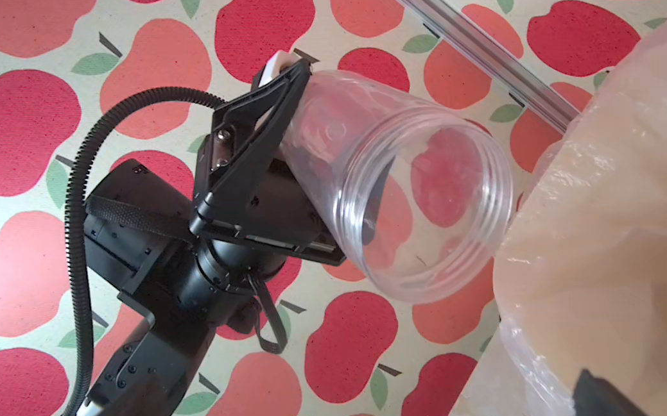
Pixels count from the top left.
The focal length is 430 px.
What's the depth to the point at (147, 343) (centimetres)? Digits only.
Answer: 27.8
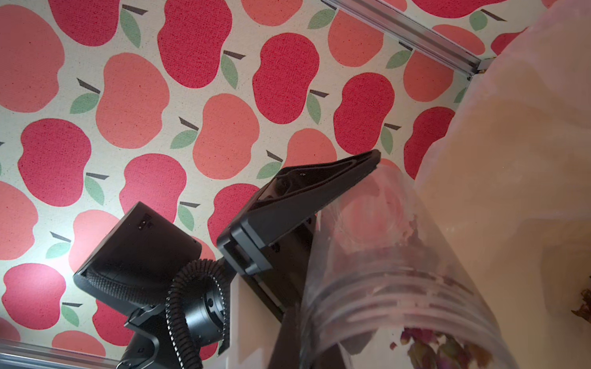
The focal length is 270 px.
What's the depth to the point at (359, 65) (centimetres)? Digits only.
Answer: 59.5
